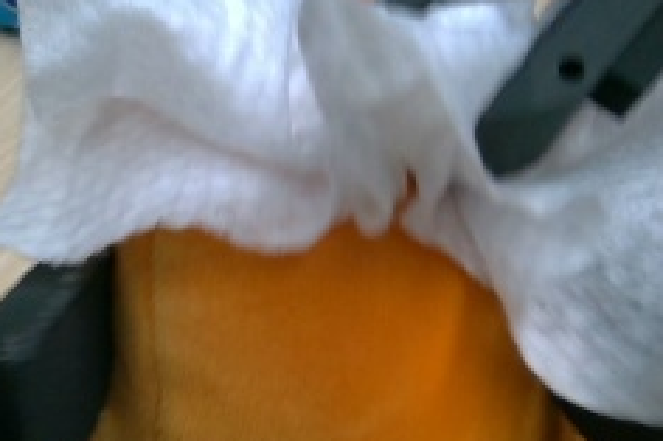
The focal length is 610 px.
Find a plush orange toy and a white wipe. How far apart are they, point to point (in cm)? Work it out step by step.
Plush orange toy: pixel (335, 436), depth ≈ 8.5 cm
White wipe: pixel (245, 99), depth ≈ 7.8 cm
Gap across the image ≈ 4.7 cm
Depth gap = 8.5 - 7.8 = 0.7 cm
Total distance = sqrt(gap across the image^2 + depth gap^2) = sqrt(4.7^2 + 0.7^2) = 4.8 cm
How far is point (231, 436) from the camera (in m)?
0.082
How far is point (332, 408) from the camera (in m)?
0.085
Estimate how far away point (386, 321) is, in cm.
8.5
